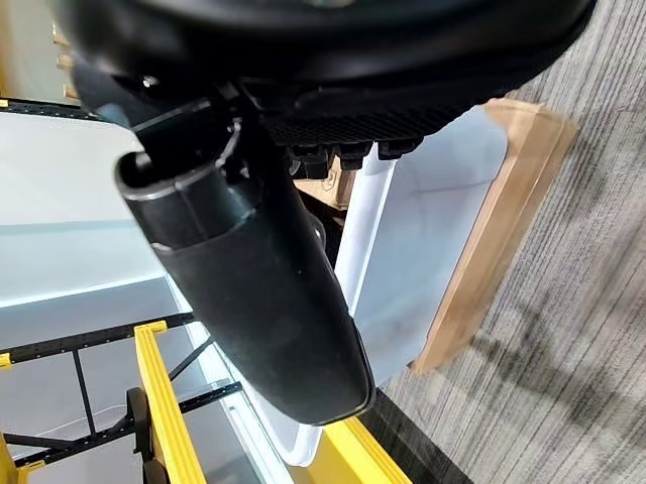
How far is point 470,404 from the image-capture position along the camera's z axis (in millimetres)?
719

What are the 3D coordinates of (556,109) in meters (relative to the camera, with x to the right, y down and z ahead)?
(0.414, -0.251, 0.541)

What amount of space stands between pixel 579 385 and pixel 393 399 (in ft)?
1.634

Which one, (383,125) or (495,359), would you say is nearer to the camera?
(383,125)

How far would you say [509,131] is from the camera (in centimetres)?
44.6

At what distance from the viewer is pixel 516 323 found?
0.624 m

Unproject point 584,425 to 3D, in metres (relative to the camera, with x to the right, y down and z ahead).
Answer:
(0.471, 0.315, 0.544)

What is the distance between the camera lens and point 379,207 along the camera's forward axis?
11.79 inches

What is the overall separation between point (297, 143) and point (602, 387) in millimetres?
710

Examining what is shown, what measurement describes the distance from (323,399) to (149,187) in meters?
0.077

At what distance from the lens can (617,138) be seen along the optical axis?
0.480 m

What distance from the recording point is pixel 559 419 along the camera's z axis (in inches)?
22.62

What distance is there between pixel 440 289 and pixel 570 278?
9.87 inches

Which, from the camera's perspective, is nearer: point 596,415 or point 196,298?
point 196,298

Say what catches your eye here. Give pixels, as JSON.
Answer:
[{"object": "box wall", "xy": [429, 216]}]

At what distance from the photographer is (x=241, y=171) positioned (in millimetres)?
60

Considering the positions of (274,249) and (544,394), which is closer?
(274,249)

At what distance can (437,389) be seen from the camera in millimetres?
792
